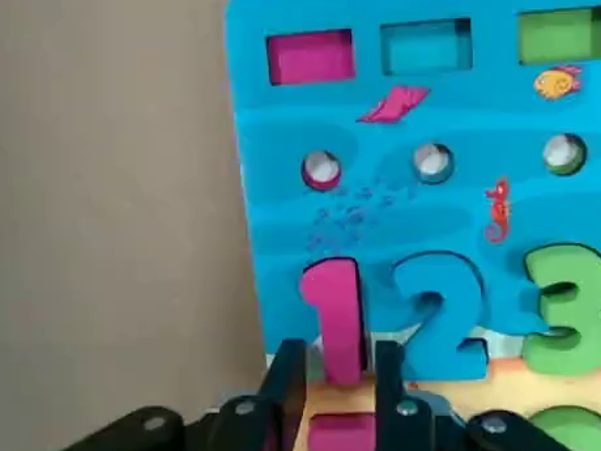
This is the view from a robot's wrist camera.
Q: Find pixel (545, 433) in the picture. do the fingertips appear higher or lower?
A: The fingertips are higher in the picture.
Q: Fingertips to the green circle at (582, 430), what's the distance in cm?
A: approx 7.2 cm
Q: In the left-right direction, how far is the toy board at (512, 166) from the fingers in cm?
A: I'd say 4.8 cm to the right.
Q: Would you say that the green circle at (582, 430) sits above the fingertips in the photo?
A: No.
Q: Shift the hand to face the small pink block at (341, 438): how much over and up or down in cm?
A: Slide 0.1 cm to the right and 1.9 cm down.
